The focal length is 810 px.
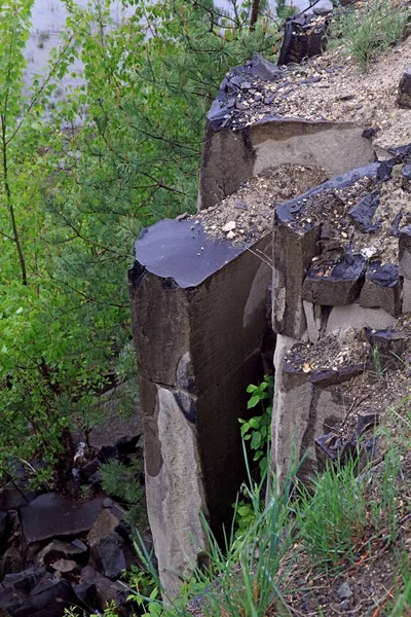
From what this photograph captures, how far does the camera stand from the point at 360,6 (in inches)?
234

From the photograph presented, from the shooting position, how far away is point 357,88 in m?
4.79

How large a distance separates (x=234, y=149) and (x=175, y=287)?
3.98ft

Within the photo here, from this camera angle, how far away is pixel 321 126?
450 centimetres

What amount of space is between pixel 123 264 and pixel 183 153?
106 centimetres

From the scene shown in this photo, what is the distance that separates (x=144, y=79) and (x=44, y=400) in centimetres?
277

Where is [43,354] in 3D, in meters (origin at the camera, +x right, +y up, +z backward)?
(-1.22, -0.35, -6.15)

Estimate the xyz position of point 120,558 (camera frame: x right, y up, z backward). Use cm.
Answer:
(-63, -186, -605)

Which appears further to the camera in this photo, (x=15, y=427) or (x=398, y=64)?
(x=15, y=427)

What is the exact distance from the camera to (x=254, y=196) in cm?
450

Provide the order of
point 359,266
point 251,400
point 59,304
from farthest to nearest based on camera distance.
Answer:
point 59,304
point 251,400
point 359,266

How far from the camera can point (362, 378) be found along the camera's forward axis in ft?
11.5

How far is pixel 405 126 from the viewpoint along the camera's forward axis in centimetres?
426

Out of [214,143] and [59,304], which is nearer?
[214,143]

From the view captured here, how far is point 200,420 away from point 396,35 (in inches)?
105

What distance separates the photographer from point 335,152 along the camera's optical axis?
4.53 m

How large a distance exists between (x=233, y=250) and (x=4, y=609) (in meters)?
3.12

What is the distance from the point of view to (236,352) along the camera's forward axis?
4.45 m

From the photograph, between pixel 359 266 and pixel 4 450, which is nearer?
pixel 359 266

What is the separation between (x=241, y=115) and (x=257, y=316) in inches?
47.9

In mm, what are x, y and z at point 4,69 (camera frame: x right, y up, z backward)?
(-1480, 1760, -5996)

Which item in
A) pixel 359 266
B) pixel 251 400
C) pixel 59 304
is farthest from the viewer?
pixel 59 304

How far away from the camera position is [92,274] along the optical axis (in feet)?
19.6
